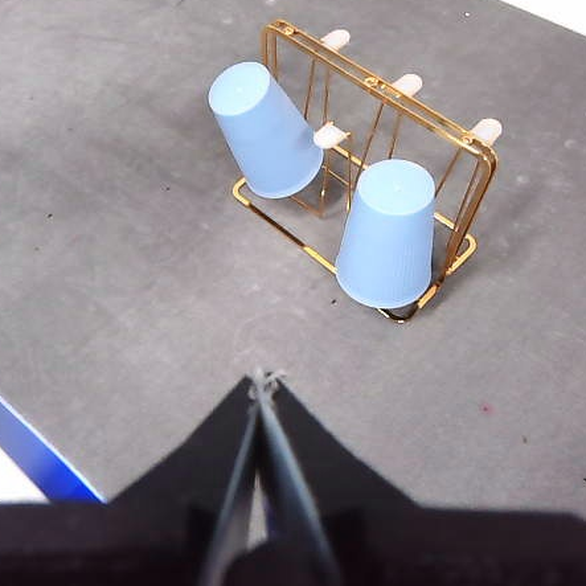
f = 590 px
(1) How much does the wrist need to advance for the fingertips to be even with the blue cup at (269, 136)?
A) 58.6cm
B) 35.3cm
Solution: B
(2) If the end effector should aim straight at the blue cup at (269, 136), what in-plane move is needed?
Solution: 0.4cm to the right / 0.5cm up
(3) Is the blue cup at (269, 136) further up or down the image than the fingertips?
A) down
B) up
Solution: B
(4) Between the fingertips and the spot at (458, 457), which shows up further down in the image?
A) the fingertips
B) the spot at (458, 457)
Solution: B
